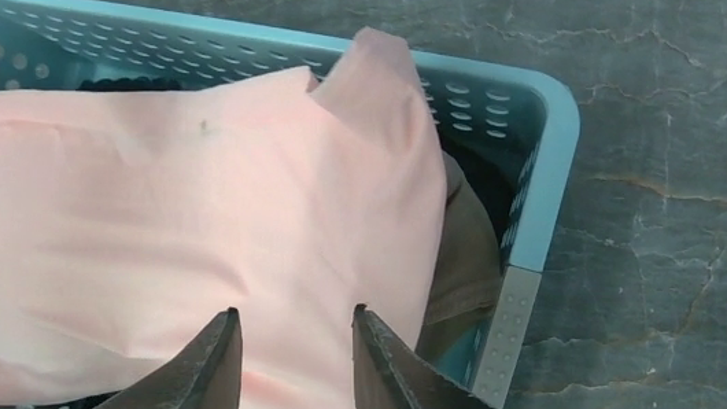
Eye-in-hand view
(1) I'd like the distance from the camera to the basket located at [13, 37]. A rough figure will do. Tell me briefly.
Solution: Maybe 31 centimeters.
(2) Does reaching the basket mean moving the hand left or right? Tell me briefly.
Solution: Left, I think.
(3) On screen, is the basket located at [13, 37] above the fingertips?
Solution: Yes.
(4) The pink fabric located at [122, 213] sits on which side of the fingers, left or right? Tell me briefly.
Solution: left
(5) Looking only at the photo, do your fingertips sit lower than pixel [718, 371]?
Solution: No.
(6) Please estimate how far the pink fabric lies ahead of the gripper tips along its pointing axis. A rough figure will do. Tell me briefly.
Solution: About 9 centimeters along the axis.
